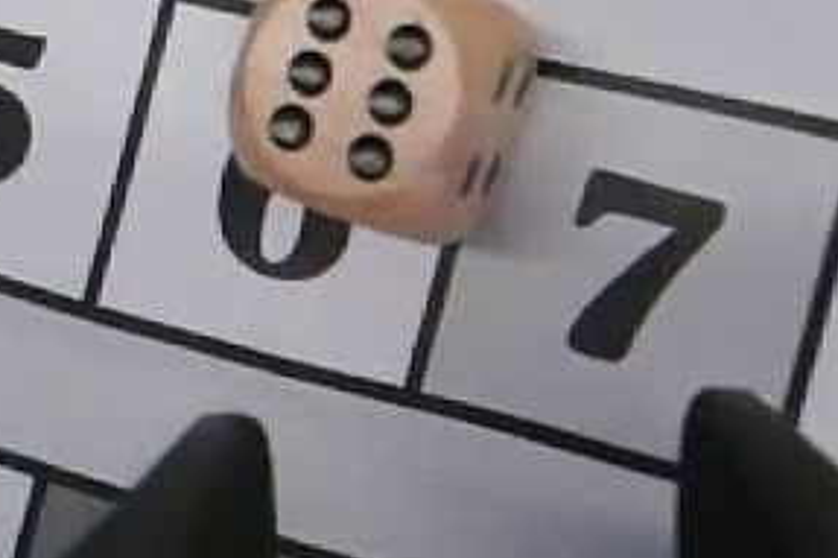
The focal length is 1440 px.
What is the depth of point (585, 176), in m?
0.183
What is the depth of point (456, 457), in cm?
18.5
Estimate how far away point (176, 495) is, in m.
0.099
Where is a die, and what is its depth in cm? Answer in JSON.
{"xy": [383, 77], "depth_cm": 15.8}
